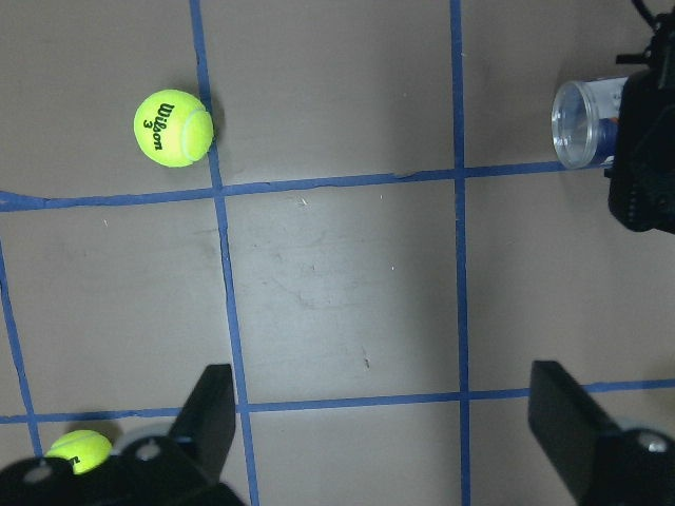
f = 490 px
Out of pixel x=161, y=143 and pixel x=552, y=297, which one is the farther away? Pixel x=552, y=297
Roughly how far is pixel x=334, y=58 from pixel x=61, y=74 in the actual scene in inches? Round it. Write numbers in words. Ten inches
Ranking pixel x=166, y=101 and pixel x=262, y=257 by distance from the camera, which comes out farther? Pixel x=262, y=257
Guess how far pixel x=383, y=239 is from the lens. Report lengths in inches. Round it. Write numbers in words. Nineteen inches
